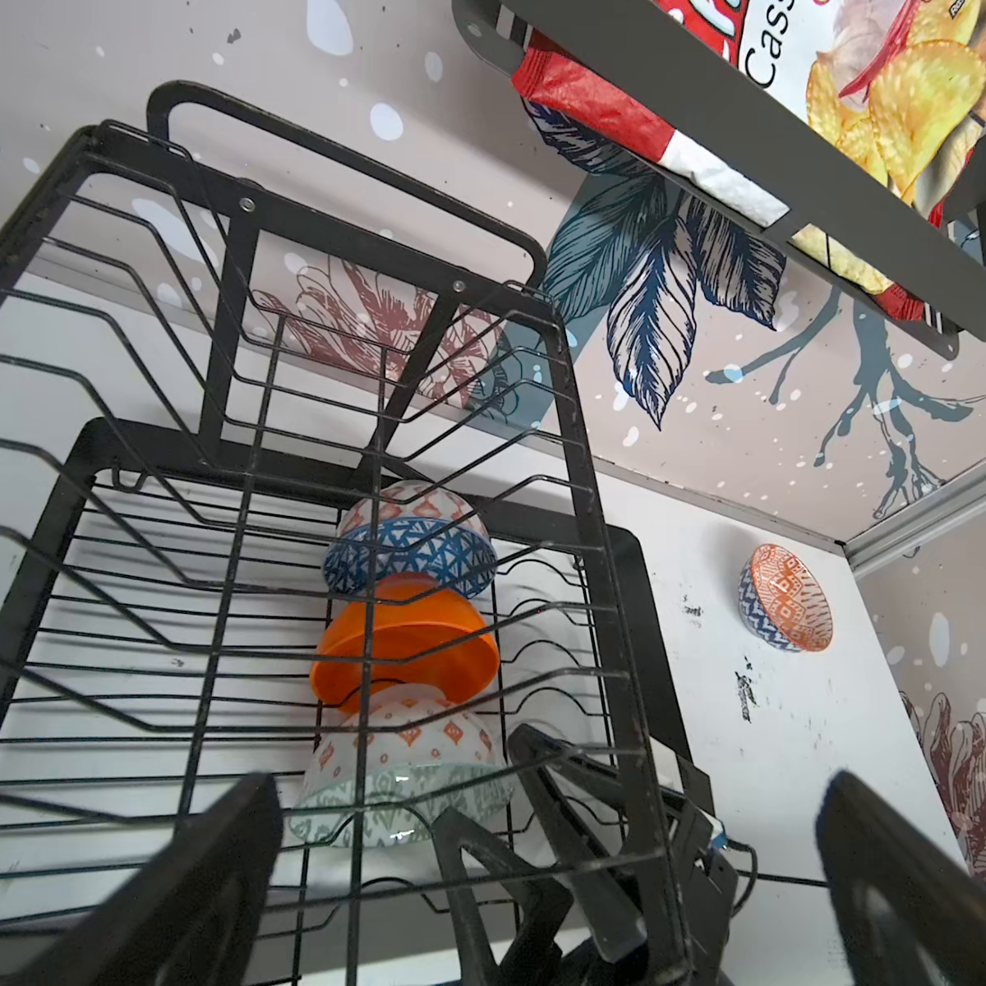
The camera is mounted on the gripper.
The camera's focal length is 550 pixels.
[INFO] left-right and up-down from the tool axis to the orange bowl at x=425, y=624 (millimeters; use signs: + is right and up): -64, -119
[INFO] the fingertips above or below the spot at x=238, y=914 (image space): above
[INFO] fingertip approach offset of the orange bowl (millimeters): 184
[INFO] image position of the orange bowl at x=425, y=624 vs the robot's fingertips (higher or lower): higher
